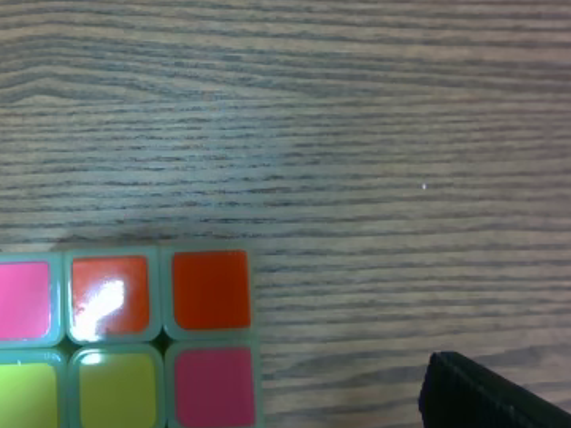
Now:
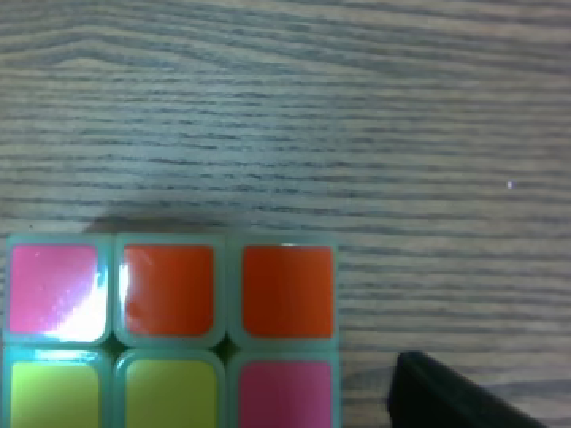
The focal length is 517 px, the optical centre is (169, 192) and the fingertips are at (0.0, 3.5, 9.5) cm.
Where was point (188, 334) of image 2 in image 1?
[129, 331]
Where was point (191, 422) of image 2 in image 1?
[135, 406]
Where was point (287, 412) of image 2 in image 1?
[216, 392]
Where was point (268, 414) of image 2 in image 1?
[200, 394]
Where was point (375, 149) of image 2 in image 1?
[304, 162]
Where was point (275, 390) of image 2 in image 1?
[205, 374]
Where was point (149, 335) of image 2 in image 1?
[96, 334]
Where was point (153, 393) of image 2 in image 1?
[102, 384]
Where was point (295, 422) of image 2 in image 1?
[223, 400]
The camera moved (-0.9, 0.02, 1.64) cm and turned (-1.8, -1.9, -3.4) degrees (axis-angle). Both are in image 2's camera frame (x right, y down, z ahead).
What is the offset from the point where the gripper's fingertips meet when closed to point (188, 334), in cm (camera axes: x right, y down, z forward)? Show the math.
Match in image 1: (129, 331)
Lens distortion: small
With the camera's turn undone = (129, 331) rotated by (1.8, 1.9, 3.4) degrees = (139, 311)
Shift in x = 139 - 188 = -49 px
Pixels from centre = 139 - 169 = -30 px
Depth = (focal length × move right - pixels from centre × move ahead) / shift = (517 × (-0.9) - (-30) × 1.64) / (-49) = (-465.3 - (-49.2)) / (-49) = -416.1 / (-49) = 8.5 cm
Right of the camera = (x - centre x) × depth / focal length = (188 - 169) × 8.5 / 517 = 0.3 cm
Down from the camera = (y - centre y) × depth / focal length = (334 - 192) × 8.5 / 517 = 2.3 cm
Offset = (right, down, depth) - fingertips = (0.3, 2.3, 8.5) - (0.0, 3.5, 9.5) = (0.3, -1.2, -1.0) cm
Between the fingers? maybe
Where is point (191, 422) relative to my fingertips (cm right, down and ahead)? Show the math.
Match in image 1: (135, 406)
Lens distortion: small
With the camera's turn undone = (135, 406) rotated by (1.8, 1.9, 3.4) degrees = (141, 385)
Shift in x = 141 - 191 = -50 px
Pixels from centre = 141 - 169 = -28 px
Depth = (focal length × move right - pixels from centre × move ahead) / shift = (517 × (-0.9) - (-28) × 1.64) / (-50) = (-465.3 - (-45.92)) / (-50) = -419.38 / (-50) = 8.4 cm
Right of the camera = (x - centre x) × depth / focal length = (191 - 169) × 8.4 / 517 = 0.4 cm
Down from the camera = (y - centre y) × depth / focal length = (422 - 192) × 8.4 / 517 = 3.7 cm
Offset = (right, down, depth) - fingertips = (0.4, 3.7, 8.4) - (0.0, 3.5, 9.5) = (0.4, 0.2, -1.1) cm
Between the fingers? yes
